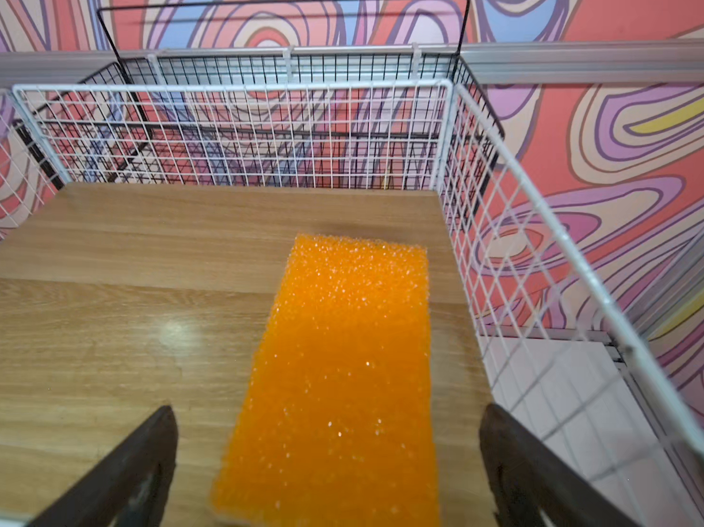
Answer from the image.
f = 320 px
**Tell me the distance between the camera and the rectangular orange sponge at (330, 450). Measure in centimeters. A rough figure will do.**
around 10 cm

